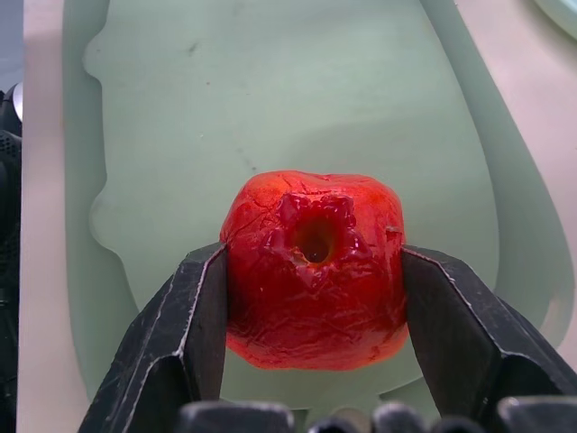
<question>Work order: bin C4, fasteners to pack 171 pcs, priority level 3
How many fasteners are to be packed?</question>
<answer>The work order calls for 171 pcs of fasteners.</answer>
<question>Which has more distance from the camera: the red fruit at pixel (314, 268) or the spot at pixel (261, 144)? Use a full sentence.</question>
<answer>Ranking the spot at pixel (261, 144) and the red fruit at pixel (314, 268) by depth, the farther comes out as the spot at pixel (261, 144).</answer>
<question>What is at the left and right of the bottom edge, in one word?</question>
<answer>Gripper</answer>
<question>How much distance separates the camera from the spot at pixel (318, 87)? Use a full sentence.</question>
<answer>The spot at pixel (318, 87) lies at roughly 17.1cm from the camera.</answer>
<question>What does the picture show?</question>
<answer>A dark two-fingered gripper holds a wrinkled, red, rounded object with a hole in its top over a pale green surface.</answer>
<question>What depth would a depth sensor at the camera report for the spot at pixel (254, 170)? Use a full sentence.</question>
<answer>The range from the camera to the spot at pixel (254, 170) is 15.9cm.</answer>
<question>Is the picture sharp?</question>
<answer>The middle of the picture is fairly clear, but the nearest parts at the bottom edge are blurry.</answer>
